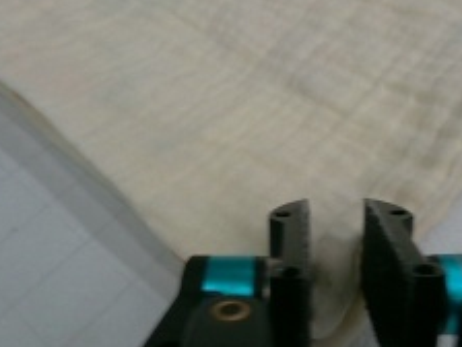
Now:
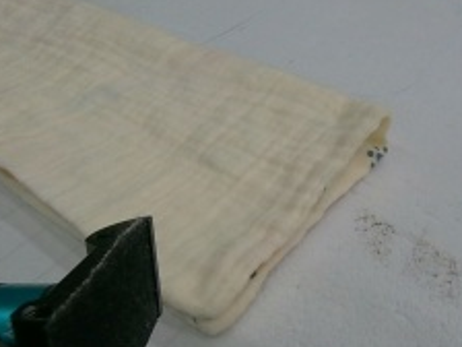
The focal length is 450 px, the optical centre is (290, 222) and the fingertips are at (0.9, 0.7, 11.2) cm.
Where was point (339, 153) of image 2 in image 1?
out of view
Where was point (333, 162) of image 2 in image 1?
out of view
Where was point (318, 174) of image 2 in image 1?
out of view
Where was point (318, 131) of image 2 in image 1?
out of view
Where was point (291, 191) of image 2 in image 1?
[431, 135]
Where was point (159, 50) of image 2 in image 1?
out of view
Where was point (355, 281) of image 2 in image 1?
out of view
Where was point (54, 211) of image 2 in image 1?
[85, 158]
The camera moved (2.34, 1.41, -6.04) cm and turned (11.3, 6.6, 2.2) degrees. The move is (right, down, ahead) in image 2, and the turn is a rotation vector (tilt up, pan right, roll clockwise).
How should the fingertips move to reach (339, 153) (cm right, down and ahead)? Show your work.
Same point in image 1: out of view, so can't triangulate
Estimated depth ≈ 20.1 cm
Right of the camera = (x - centre x) · depth / focal length = (339 - 290) · 20.1 / 450 = 2.2 cm
Down from the camera = (y - centre y) · depth / focal length = (153 - 222) · 20.1 / 450 = -3.1 cm
From the fingertips = (right, down, depth) - fingertips = (2.2, -3.1, 20.1) - (0.9, 0.7, 11.2) = (1.3, -3.8, 8.9) cm
Would closing now pinch that exact spot? no
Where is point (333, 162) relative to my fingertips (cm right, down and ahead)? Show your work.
Same point in image 1: out of view, so can't triangulate
Estimated depth ≈ 20.0 cm
Right of the camera = (x - centre x) · depth / focal length = (333 - 290) · 20.0 / 450 = 1.9 cm
Down from the camera = (y - centre y) · depth / focal length = (162 - 222) · 20.0 / 450 = -2.7 cm
From the fingertips = (right, down, depth) - fingertips = (1.9, -2.7, 20.0) - (0.9, 0.7, 11.2) = (1.0, -3.4, 8.8) cm
Would closing now pinch that exact spot? no
